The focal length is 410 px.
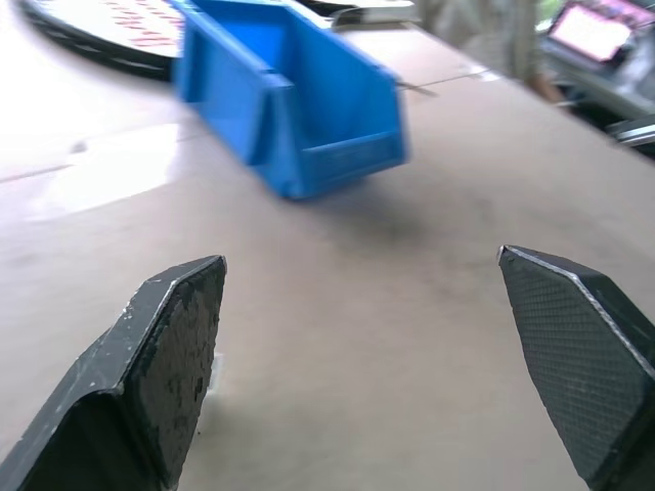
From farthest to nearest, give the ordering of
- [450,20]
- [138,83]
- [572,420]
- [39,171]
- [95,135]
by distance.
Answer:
[450,20]
[138,83]
[95,135]
[39,171]
[572,420]

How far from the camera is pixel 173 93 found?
301 mm

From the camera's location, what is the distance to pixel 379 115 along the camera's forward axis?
0.283 metres

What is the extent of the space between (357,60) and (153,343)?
0.876 ft

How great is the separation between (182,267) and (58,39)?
0.298 metres

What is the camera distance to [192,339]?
0.078m

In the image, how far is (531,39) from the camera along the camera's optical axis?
0.966 m

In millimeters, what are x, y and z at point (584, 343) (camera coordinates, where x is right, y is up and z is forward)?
(44, -16, 69)

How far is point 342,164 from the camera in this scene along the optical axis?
254 mm

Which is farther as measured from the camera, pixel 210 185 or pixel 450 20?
pixel 450 20

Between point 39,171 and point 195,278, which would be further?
point 39,171

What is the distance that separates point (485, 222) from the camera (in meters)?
0.338

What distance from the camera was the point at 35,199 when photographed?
0.709 ft

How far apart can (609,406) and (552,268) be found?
0.026m

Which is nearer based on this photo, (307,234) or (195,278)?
(195,278)

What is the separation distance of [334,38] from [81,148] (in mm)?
184

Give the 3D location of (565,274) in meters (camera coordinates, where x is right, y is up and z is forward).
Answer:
(0.044, -0.005, 0.074)

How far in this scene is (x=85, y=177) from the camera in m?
0.239

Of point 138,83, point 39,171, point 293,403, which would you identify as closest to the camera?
point 293,403

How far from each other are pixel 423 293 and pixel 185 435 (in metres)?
0.201

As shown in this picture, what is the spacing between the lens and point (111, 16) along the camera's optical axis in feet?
1.055

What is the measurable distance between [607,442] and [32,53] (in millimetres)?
373

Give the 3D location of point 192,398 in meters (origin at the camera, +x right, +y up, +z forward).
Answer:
(-0.026, -0.029, 0.077)
